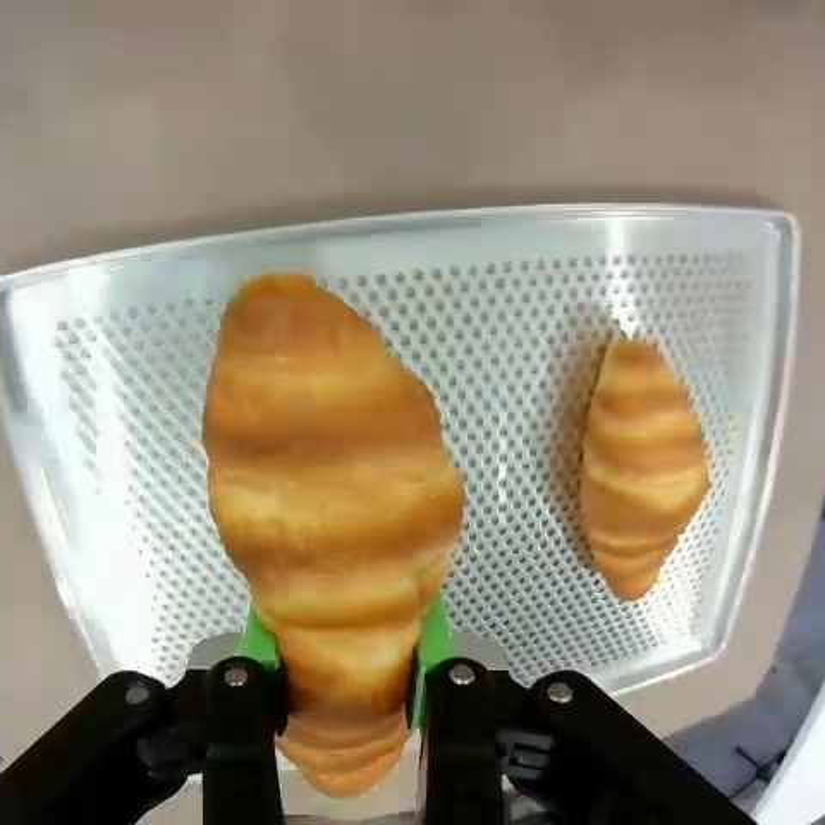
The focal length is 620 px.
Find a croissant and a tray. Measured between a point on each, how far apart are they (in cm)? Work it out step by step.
Croissant: pixel (336, 499), depth ~ 10.3 cm
Tray: pixel (516, 329), depth ~ 27.5 cm
Gap across the image ~ 9.7 cm
Depth gap = 27.5 - 10.3 = 17.2 cm
Straight-line distance = sqrt(gap across the image**2 + depth gap**2) = sqrt(9.7**2 + 17.2**2) = 19.7 cm
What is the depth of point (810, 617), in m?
1.716
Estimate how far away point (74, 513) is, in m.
0.278
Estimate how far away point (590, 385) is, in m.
0.290
